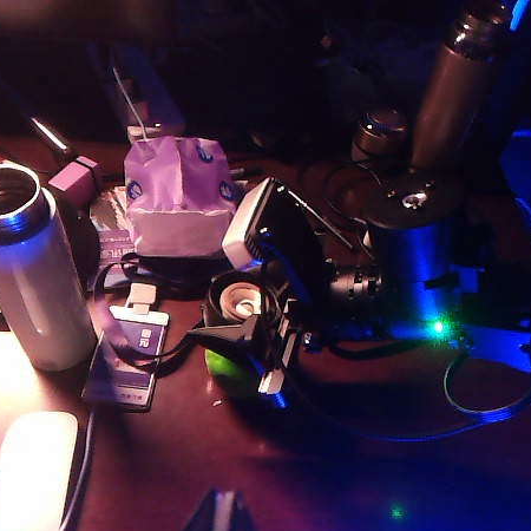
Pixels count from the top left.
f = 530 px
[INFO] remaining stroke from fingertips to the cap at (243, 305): 31.0cm
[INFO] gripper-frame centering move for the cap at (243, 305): left by 2.0cm and down by 14.7cm
